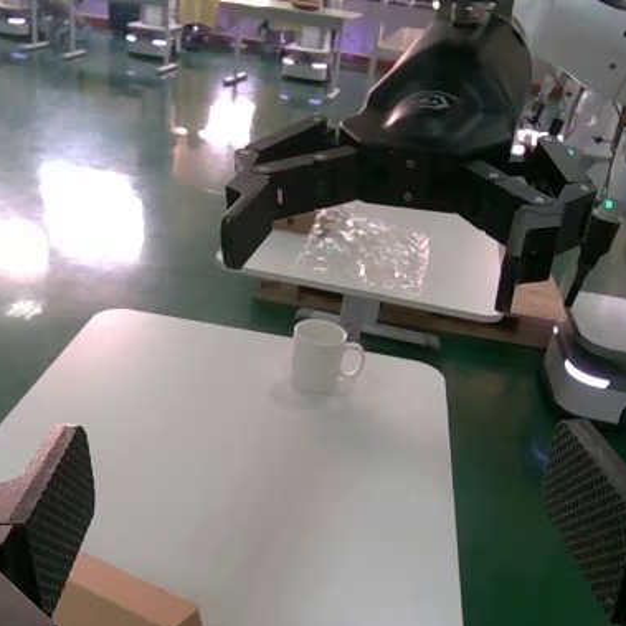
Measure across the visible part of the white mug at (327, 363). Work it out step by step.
Real size ≈ 10.2 cm
Edges: (327, 321), (327, 392)
Apparent size = 392 − 321 = 71 px
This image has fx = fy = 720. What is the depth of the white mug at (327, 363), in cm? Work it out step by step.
Distance = focal length × real size / apparent size = 720 × 10.2 / 71 = 103.4 cm
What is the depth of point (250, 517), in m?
0.818
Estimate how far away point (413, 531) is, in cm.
82.1
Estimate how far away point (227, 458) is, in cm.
90.3
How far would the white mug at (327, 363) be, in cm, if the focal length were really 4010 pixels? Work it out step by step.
Distance = focal length × real size / apparent size = 4010 × 10.2 / 71 = 576.1 cm
